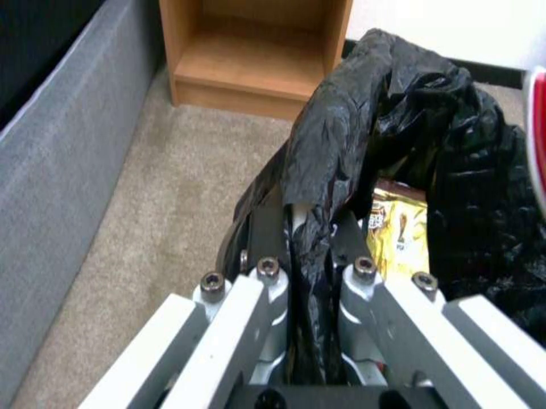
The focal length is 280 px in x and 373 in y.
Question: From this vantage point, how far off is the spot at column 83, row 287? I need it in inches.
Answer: 17.0 in

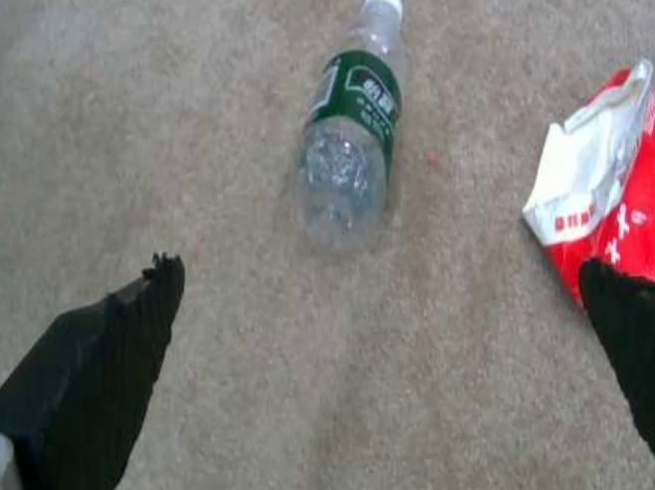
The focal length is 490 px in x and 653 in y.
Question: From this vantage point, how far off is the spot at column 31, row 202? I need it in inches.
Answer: 13.9 in

